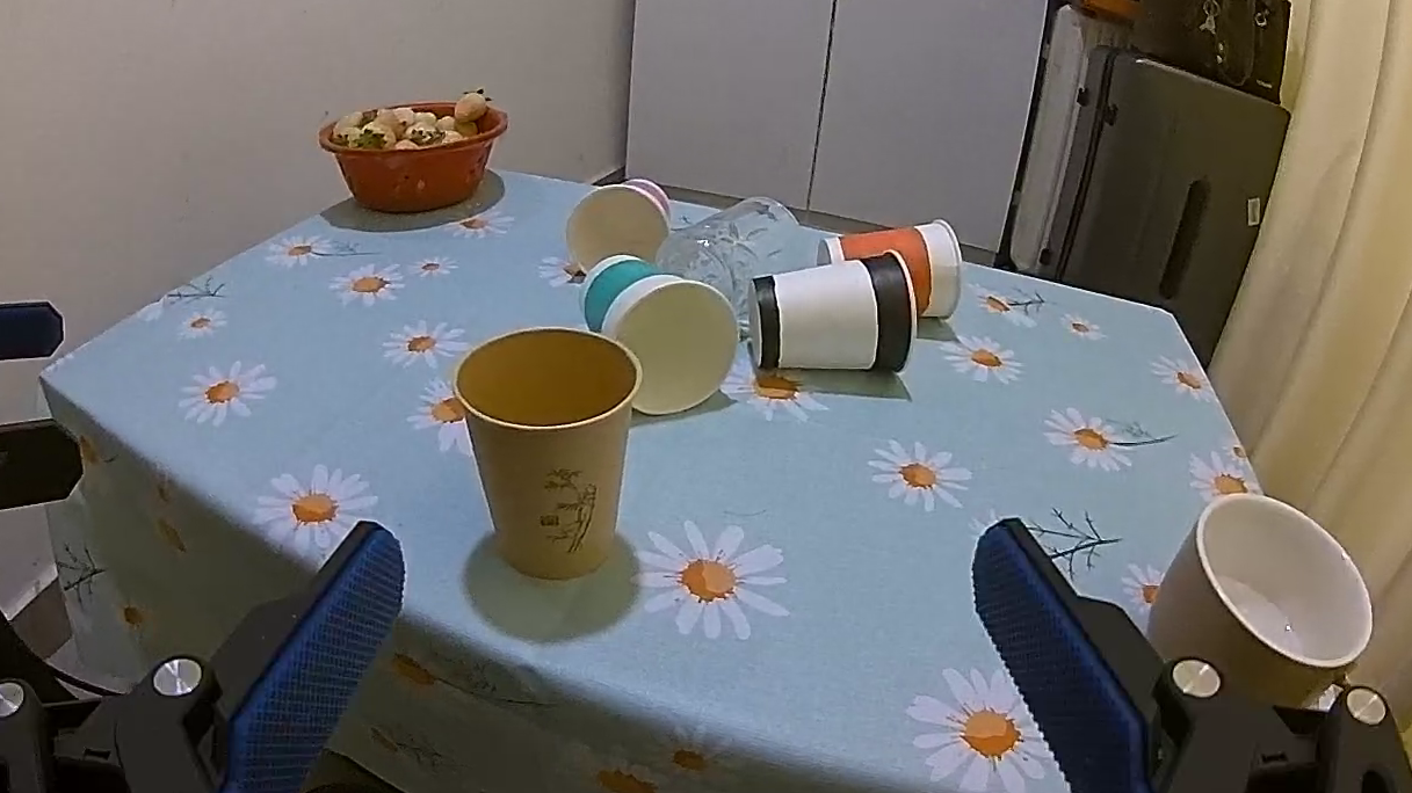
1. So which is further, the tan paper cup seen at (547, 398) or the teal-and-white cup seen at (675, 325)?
The teal-and-white cup
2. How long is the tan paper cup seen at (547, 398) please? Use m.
About 0.101 m
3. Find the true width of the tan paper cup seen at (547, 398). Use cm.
About 5.7 cm
